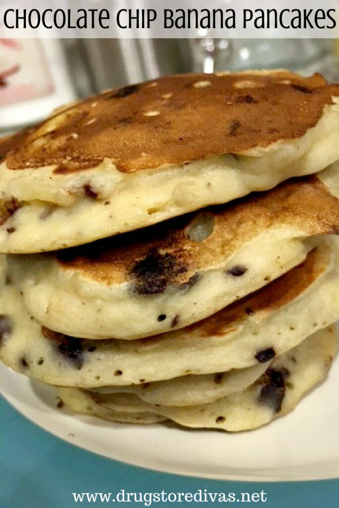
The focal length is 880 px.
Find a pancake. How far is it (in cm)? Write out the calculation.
Pixel: (192, 387)
Edges: (96, 392), (267, 367)
Span in pixels = √((267 - 96)² + (392 - 367)²) = 173 px
Real span ≈ 5.6 cm
Distance from the camera = focal length × real span / span in pixels = 880 × 5.6 / 173 = 28.5 cm
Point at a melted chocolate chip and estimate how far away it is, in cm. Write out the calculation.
Pixel: (155, 273)
Edges: (133, 286), (176, 260)
Span in pixels = √((176 - 133)² + (286 - 260)²) = 50 px
Real span ≈ 1.5 cm
Distance from the camera = focal length × real span / span in pixels = 880 × 1.5 / 50 = 26.4 cm
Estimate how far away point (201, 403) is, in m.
0.282
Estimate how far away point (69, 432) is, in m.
0.299
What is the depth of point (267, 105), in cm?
27.7
